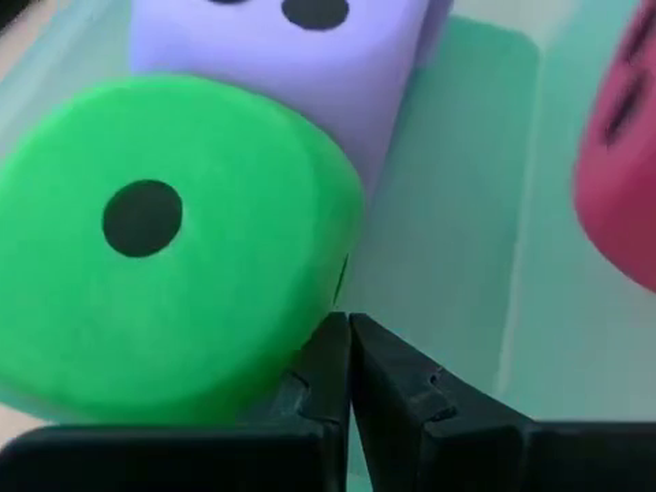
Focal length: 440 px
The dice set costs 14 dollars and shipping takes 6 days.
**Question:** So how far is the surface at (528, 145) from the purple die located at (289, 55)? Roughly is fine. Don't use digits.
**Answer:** thirteen centimetres

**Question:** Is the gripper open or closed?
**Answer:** Closed

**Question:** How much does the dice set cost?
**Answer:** The dice set costs 14 dollars.

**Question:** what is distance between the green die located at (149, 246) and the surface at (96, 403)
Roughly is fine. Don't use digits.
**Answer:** three centimetres

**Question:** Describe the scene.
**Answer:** A green die with one black dot sits close to the camera, in front of a purple die. A pinkish-red die is at the right, and a pale teal translucent surface lies behind them. Black gripper fingers reach in from the bottom edge.

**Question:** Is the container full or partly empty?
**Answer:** Partly-empty

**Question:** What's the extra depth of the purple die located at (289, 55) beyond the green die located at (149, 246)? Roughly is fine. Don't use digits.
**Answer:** three centimetres

